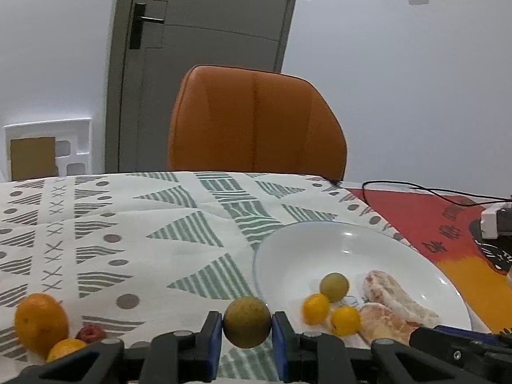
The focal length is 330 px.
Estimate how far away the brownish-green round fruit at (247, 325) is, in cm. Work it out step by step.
True span: about 2.4 cm
Opposite edges: (247, 296), (247, 348)
Span in the image = 348 - 296 = 52 px
Depth = focal length * true span / span in the image = 330 * 2.4 / 52 = 15.2 cm
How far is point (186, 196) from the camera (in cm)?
41.8
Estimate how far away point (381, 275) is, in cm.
31.3
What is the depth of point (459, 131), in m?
0.79
